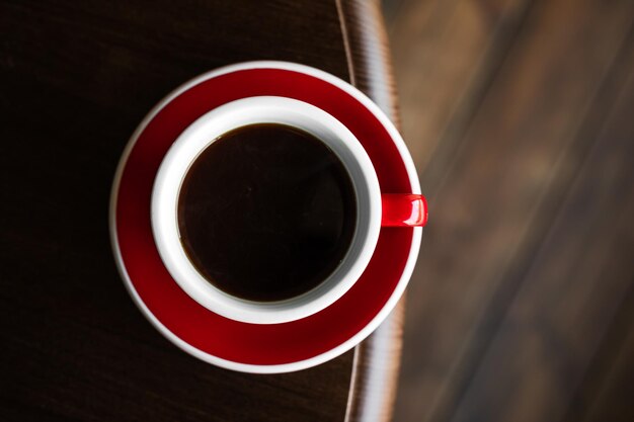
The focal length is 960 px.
Q1. How far does the red cup handle lie from the point of view of this shot, in centimetres?
A1. Roughly 41.3 cm

Q2. How distant is the red saucer @ column 214, row 326 from the white cup rim @ column 262, row 116, in centimetres?
A2. Roughly 9.5 cm

Q3. Calculate the distance from the red cup handle @ column 403, row 209 to the black coffee @ column 265, row 213. [centimetres]
A3. Roughly 6.3 cm

Q4. Estimate how far from the lens the white cup rim is. [centimetres]
A4. Roughly 42.2 cm

Q5. I'd like the distance from the camera to the surface at column 104, row 345. [centimetres]
A5. Roughly 44.4 cm

